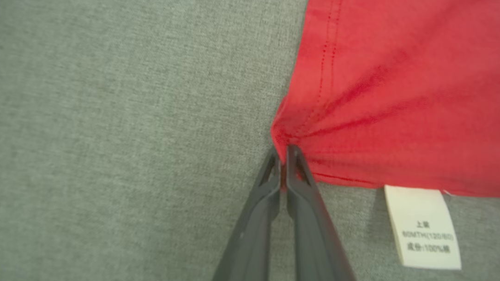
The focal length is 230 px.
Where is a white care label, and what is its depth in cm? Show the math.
Pixel: (426, 240)
Endpoints: (414, 188), (432, 268)
Size in pixels = √((432 − 414)² + (268 − 188)²) = 82 px
Physical size ≈ 3.2 cm
Distance = focal length × physical size ÷ size in pixels = 230 × 3.2 ÷ 82 = 9.0 cm
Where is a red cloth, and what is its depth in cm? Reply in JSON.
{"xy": [430, 102], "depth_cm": 10.9}
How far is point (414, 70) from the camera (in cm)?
11.4
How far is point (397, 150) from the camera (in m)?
0.10
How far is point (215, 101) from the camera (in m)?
0.10
